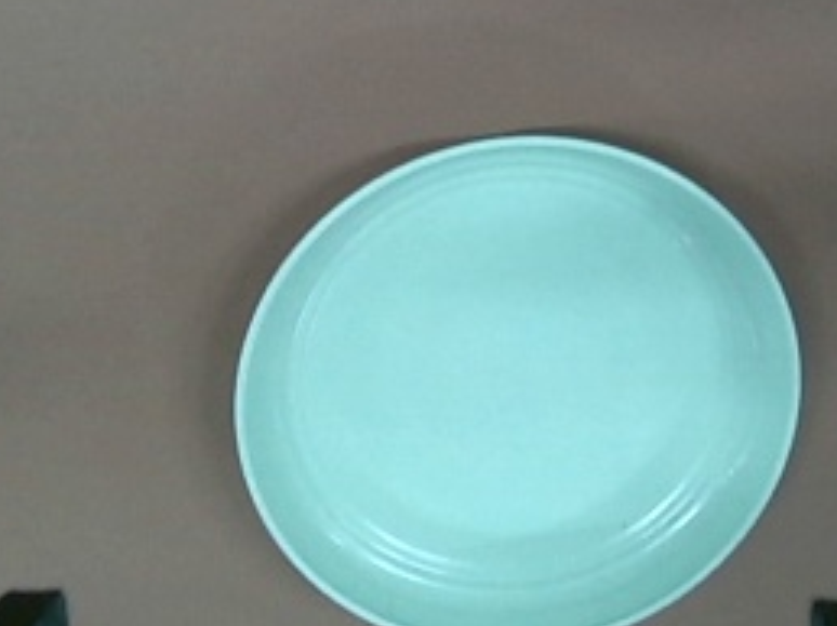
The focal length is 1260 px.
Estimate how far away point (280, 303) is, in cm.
42.1
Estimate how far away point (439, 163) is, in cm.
41.7
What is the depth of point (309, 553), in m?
0.451
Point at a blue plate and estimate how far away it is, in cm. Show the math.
Position in the image: (520, 361)
Opposite edges: (238, 394), (796, 394)
Size in the image = 796 - 238 = 558 px
Actual size ≈ 19.6 cm
Depth = focal length × actual size / size in the image = 1260 × 19.6 / 558 = 44.3 cm
